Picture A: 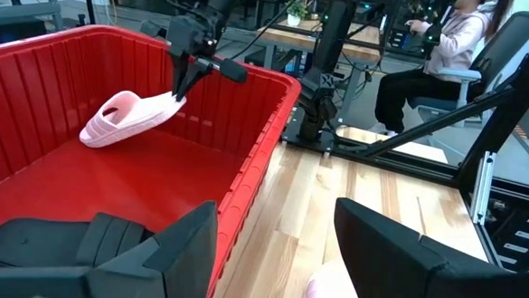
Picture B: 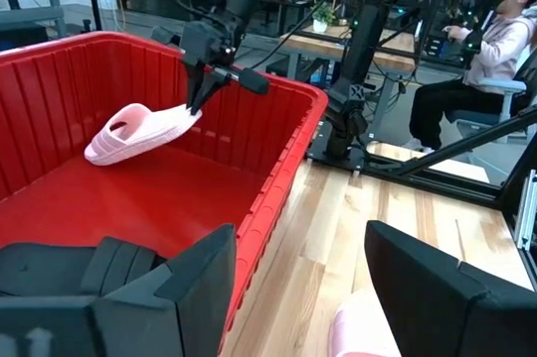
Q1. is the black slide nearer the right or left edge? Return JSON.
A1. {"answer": "left"}

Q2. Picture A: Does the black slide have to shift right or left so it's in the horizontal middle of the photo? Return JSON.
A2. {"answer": "right"}

